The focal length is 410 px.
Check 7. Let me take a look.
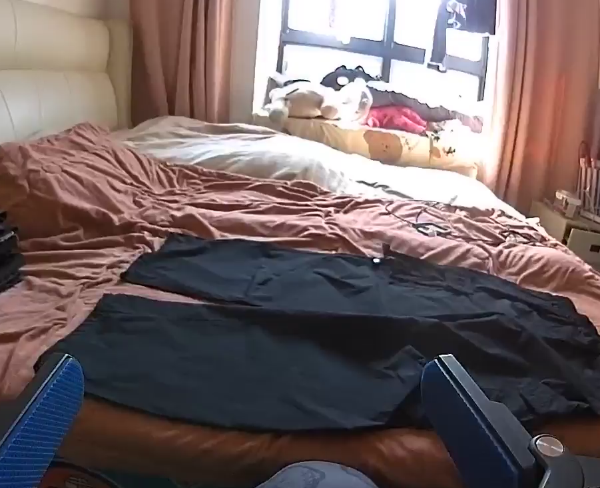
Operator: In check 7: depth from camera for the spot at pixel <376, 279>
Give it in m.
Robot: 0.79
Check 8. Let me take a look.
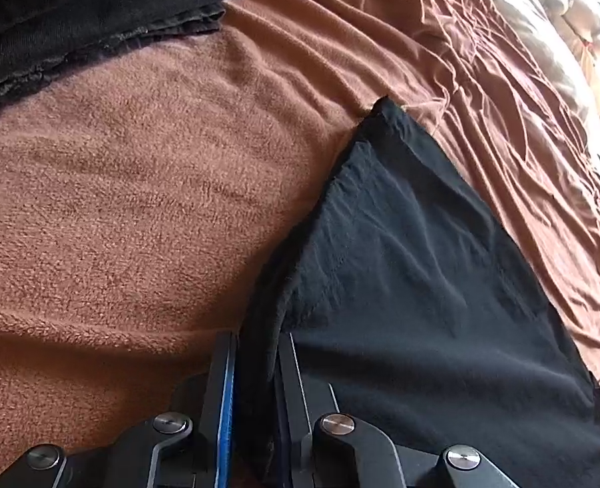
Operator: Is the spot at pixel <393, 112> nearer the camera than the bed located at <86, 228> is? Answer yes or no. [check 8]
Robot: no
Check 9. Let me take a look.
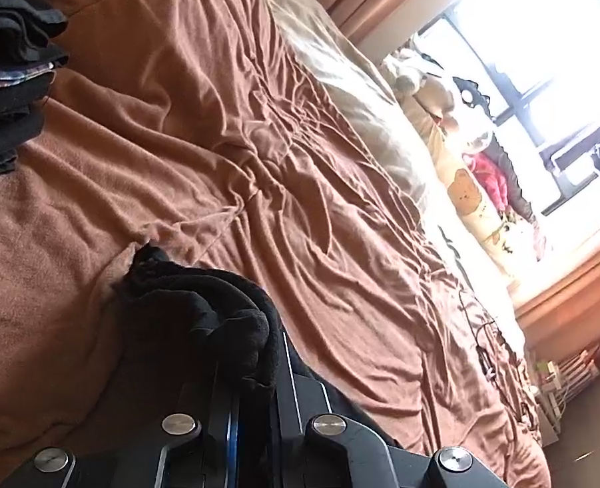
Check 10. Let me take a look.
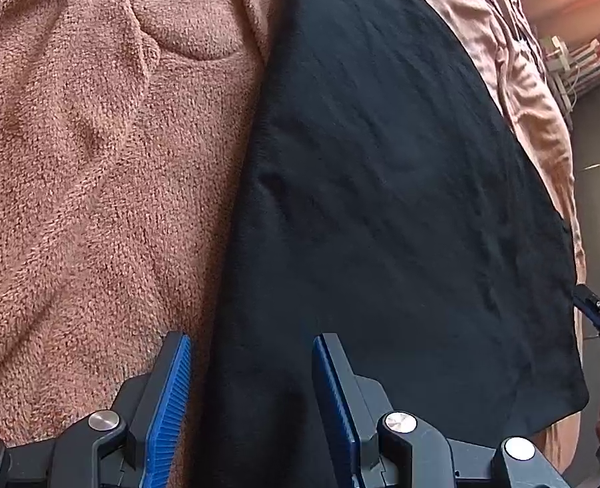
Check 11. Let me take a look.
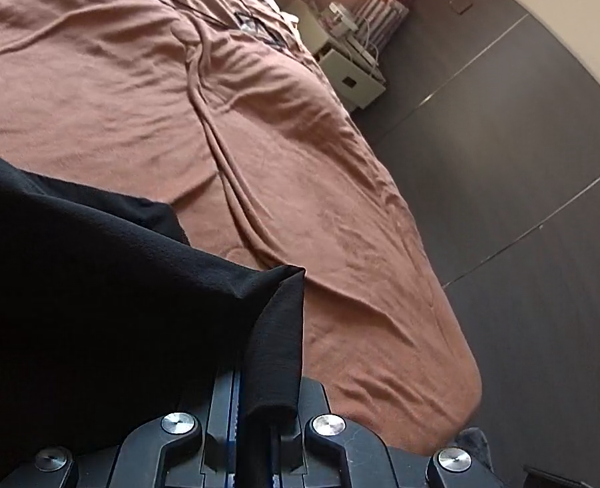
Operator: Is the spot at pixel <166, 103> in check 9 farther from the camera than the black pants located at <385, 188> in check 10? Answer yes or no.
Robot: yes
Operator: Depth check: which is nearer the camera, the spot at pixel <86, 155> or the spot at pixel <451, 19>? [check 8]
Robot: spot at pixel <86, 155>
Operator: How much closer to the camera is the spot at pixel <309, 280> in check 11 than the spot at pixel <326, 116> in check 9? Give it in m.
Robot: 0.44
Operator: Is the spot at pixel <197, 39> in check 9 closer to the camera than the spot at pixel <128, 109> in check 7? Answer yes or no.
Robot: yes
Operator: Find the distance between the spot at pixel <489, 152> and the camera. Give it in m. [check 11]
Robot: 1.43
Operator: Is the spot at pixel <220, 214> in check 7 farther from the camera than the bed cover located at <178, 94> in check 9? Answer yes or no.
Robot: yes
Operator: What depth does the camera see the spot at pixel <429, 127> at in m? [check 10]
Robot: 0.22
